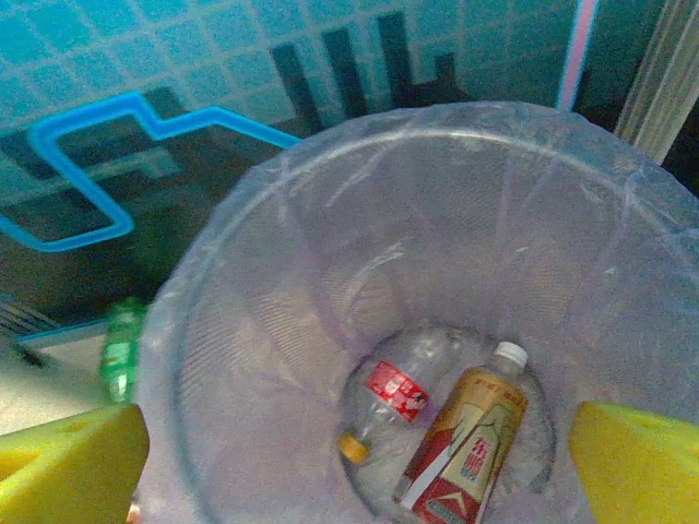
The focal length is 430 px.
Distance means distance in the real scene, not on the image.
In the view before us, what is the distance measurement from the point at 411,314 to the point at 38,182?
39.2 cm

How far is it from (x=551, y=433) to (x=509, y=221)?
234 mm

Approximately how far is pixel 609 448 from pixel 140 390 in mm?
195

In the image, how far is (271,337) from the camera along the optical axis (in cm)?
29.9

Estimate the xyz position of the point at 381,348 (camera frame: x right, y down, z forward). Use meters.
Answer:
(0.033, 0.088, 0.458)

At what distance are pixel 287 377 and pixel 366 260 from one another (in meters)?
0.113

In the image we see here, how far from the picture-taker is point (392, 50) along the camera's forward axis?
1.114 ft

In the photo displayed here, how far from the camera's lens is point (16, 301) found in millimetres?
572

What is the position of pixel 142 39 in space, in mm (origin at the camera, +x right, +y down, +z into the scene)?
(-154, -167, 312)

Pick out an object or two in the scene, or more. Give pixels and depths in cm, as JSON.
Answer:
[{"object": "white cap", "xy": [511, 353], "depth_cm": 41.4}, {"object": "translucent lavender bag", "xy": [328, 240], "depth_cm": 31.4}]

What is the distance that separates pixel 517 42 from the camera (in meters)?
0.344

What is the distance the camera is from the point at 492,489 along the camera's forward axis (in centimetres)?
36.0

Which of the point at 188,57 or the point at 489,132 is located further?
the point at 188,57

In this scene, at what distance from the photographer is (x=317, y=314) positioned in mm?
358

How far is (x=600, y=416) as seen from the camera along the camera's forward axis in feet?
0.274

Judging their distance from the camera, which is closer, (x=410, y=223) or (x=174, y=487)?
(x=174, y=487)

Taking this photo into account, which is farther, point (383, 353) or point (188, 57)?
point (383, 353)

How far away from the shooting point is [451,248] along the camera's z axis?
342 millimetres
